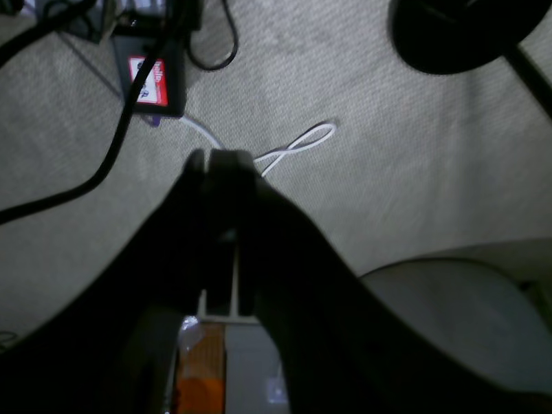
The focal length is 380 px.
Please estimate how far point column 150, row 16 lies from point column 173, row 52. (in metres)
Close to 0.06 m.

Between point column 369, row 245 and point column 173, row 52, which is nearer the lens?
Pretty sure it's point column 173, row 52.

Tell me: point column 150, row 16 or point column 472, row 274, which is nearer the camera?
Pretty sure it's point column 150, row 16.

